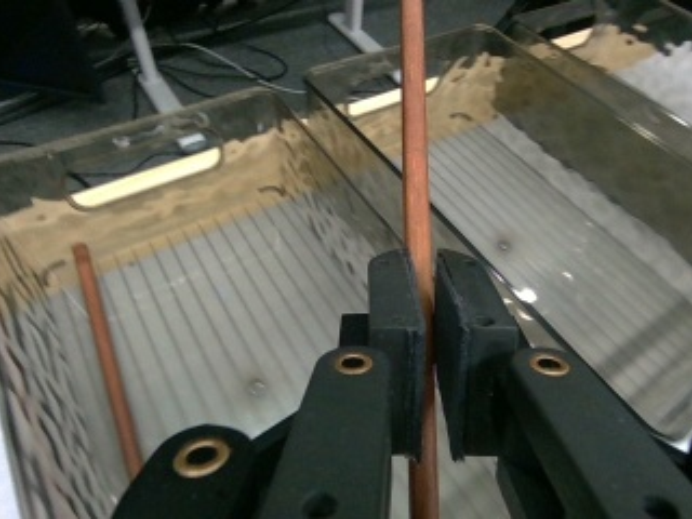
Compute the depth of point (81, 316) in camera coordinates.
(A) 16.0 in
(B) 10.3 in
B

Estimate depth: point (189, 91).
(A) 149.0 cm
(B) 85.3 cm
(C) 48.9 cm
A

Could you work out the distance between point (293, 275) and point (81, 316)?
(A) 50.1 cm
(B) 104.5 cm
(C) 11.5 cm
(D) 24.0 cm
C

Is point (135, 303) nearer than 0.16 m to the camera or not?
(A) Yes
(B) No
B

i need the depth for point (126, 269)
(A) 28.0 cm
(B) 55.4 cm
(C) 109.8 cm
A

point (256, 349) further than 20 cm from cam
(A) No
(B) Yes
B

